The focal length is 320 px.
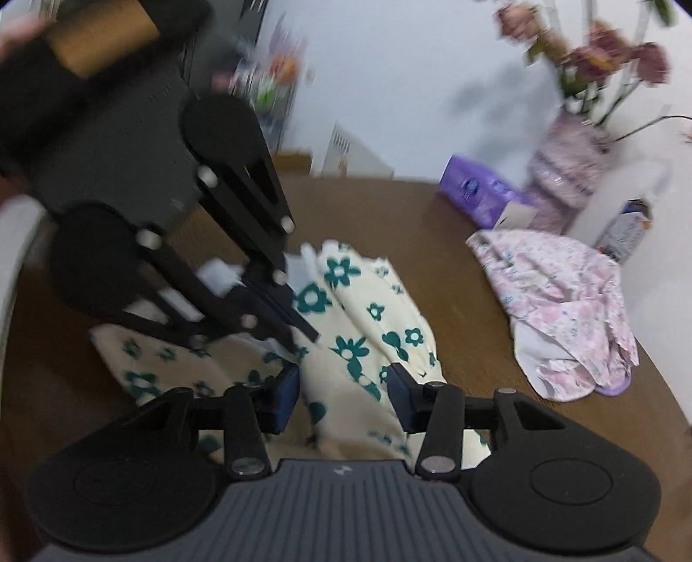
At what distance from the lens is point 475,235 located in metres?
0.406

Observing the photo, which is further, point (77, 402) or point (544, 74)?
point (544, 74)

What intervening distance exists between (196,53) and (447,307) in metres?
2.660

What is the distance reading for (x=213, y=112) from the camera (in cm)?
13.2

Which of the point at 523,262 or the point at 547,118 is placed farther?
the point at 547,118

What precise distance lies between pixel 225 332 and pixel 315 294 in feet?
0.344

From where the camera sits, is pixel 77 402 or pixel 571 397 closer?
pixel 77 402

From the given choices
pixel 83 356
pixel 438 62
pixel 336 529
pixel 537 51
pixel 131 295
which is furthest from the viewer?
pixel 438 62

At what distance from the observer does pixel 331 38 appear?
1132 mm

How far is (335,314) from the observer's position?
0.762ft

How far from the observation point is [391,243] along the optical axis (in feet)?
1.173

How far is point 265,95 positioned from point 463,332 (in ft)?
5.091

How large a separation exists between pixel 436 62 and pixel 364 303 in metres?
0.840

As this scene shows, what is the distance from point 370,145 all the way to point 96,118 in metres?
1.047

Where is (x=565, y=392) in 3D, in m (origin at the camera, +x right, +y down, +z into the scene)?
(0.214, 0.106, 0.252)

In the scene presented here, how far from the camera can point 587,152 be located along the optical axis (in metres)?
0.385

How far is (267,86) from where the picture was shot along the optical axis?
1358 mm

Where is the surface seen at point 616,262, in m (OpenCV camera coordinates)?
(0.452, -0.037, 0.407)

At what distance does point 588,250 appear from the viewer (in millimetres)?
400

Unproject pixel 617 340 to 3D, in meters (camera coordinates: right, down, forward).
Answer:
(0.334, 0.069, 0.294)

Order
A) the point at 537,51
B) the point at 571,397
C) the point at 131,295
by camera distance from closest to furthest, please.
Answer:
1. the point at 131,295
2. the point at 571,397
3. the point at 537,51

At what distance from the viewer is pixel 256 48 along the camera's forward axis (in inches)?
74.86

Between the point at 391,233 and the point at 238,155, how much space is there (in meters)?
0.254
